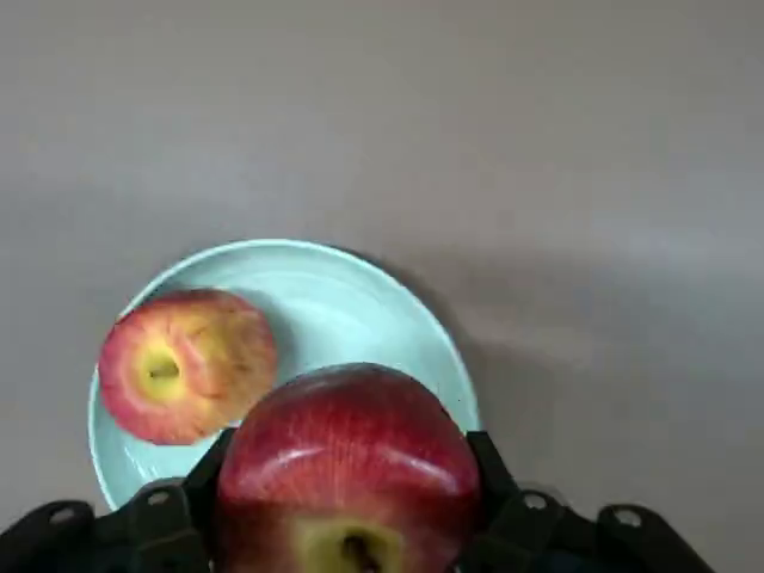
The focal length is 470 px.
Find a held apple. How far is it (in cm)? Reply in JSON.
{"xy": [347, 458], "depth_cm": 11.0}
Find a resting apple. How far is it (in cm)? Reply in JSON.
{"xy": [185, 364], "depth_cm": 19.6}
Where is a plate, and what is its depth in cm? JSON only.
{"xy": [347, 310], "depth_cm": 23.9}
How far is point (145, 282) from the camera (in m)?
0.26
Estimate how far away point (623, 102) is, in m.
0.23
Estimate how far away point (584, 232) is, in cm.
23.6
